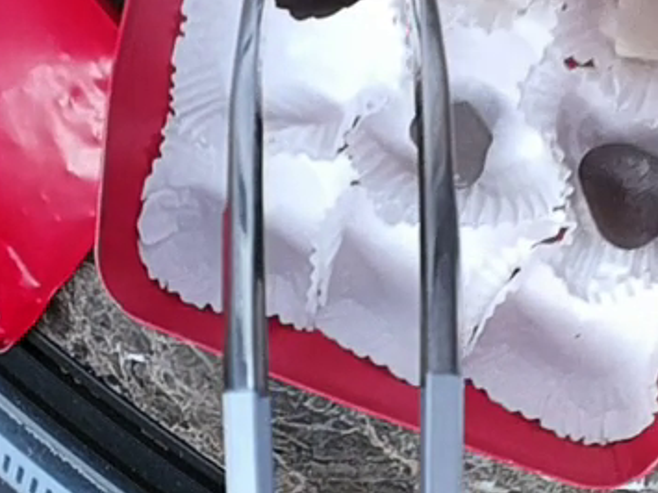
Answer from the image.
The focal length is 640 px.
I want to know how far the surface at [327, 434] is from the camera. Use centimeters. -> Around 25.8 centimeters.
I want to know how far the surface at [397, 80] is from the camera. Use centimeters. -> Around 19.1 centimeters.
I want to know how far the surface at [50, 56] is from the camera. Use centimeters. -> Around 23.8 centimeters.
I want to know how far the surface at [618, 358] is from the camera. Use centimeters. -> Around 19.3 centimeters.
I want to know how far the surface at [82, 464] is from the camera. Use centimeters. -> Around 30.8 centimeters.
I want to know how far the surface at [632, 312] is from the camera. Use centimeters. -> Around 18.6 centimeters.
